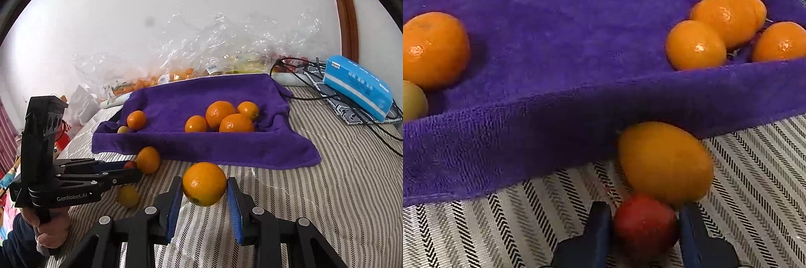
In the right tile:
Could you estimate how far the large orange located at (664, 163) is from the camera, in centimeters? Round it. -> Roughly 12 cm.
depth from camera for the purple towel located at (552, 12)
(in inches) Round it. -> Looks like 8 in.
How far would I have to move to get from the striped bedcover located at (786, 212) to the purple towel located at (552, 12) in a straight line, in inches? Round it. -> Roughly 7 in in a straight line.
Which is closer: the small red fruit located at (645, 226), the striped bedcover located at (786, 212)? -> The small red fruit, I think.
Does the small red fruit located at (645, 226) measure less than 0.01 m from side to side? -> no
